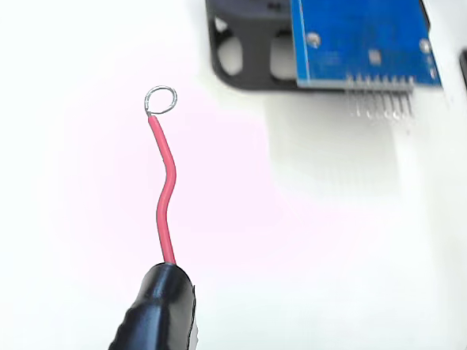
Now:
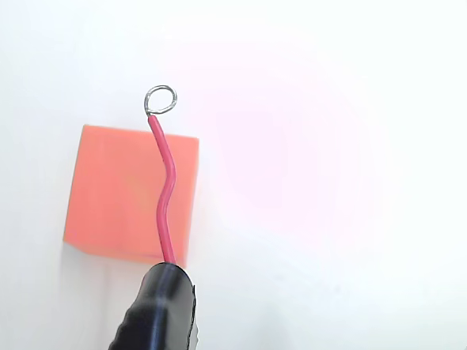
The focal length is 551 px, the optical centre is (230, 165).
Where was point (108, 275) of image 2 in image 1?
out of view
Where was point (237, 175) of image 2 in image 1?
[1, 239]
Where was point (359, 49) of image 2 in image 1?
[97, 130]
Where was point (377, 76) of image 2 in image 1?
[109, 148]
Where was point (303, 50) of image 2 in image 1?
[52, 140]
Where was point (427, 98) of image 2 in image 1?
[154, 156]
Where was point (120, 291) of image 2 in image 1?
out of view
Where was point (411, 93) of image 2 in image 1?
[139, 156]
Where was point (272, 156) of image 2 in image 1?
[24, 222]
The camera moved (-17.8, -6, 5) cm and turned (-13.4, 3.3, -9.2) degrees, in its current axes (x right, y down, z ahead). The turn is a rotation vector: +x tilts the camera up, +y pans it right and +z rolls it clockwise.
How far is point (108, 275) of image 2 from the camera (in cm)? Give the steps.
In image 1: out of view, so can't triangulate
Estimated depth ~ 25.8 cm
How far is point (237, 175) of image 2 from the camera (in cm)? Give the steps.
In image 1: (1, 239)
Lens distortion: too large to triangulate
Estimated depth ~ 27.7 cm
